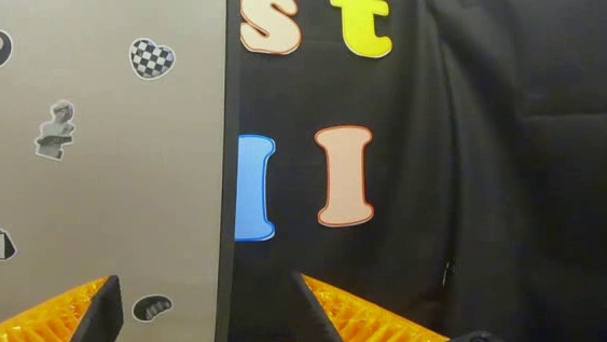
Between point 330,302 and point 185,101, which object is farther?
point 185,101

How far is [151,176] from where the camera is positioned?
1.043ft

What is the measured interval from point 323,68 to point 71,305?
93.0 cm

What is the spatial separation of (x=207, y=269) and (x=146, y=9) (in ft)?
1.079

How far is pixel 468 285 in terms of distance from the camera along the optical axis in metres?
0.820

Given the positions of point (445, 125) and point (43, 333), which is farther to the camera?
point (445, 125)

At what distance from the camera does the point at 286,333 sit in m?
0.876

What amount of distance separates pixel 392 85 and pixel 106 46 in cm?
86.0

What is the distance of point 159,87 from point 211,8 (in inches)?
4.80

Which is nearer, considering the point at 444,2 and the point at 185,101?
the point at 185,101

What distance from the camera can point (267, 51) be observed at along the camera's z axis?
2.892 feet

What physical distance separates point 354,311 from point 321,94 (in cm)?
85.2

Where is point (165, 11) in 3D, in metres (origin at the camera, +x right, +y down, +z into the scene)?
(-0.139, -0.194, 0.307)

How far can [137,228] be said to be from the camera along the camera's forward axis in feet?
1.034

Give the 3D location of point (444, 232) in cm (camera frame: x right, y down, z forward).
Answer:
(41.3, 20.0, 91.6)

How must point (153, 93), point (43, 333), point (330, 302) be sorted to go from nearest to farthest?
point (43, 333) → point (330, 302) → point (153, 93)

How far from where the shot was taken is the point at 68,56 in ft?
0.867

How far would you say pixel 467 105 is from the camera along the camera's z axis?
92.0 centimetres

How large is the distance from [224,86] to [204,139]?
6.7cm

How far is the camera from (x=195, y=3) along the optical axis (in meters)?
0.321

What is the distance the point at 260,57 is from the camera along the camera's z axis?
34.24 inches

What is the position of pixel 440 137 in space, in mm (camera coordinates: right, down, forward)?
(409, -98, 954)

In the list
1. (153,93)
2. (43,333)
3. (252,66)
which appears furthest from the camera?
(252,66)
